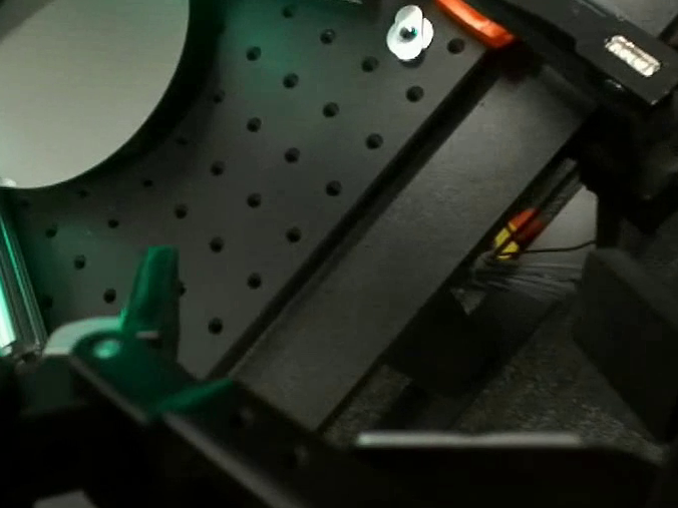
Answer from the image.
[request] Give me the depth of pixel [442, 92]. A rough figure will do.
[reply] Depth: 12 inches.
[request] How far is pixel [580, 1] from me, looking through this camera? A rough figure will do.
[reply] I'd say 10 inches.
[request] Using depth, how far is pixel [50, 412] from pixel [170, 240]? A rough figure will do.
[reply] Roughly 9 inches.
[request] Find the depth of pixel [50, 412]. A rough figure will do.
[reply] About 4 inches from the camera.
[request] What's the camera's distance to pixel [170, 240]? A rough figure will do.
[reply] I'd estimate 13 inches.
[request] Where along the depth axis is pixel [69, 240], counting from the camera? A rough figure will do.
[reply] Roughly 13 inches from the viewpoint.
